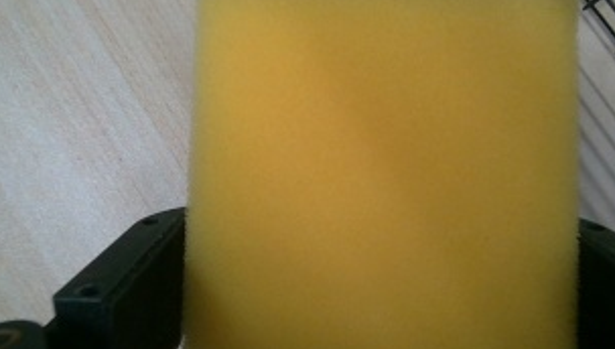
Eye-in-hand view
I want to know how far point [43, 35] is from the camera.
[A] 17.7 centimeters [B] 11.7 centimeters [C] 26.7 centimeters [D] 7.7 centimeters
B
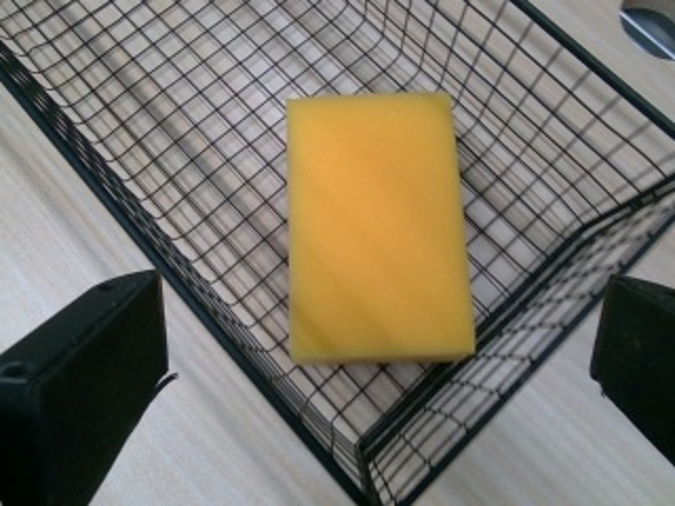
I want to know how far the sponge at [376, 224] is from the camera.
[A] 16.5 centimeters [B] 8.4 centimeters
A
